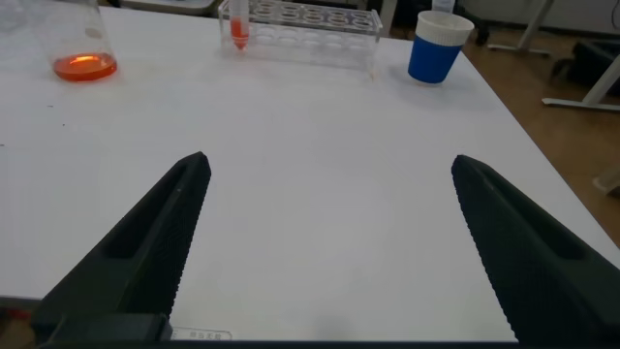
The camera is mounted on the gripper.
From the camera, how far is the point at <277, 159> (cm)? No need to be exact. 34 cm
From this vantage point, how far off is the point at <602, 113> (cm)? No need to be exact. 205 cm
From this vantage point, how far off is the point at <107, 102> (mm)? 384 mm
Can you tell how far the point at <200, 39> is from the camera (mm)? 545 mm
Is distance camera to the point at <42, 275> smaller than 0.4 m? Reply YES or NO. YES
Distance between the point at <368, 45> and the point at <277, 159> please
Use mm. 282 mm
